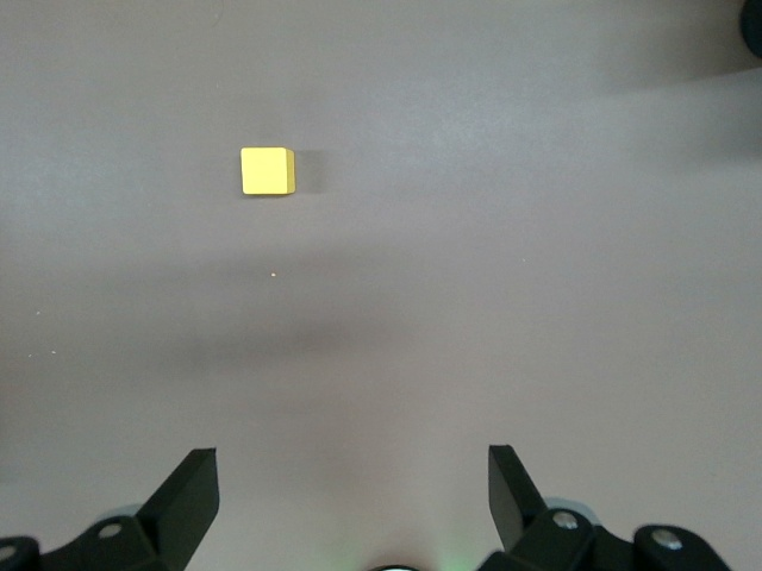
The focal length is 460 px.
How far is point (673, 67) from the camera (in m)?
0.52
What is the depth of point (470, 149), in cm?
54.3
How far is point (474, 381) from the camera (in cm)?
60.7
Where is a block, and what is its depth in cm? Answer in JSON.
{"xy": [268, 169], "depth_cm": 49.0}
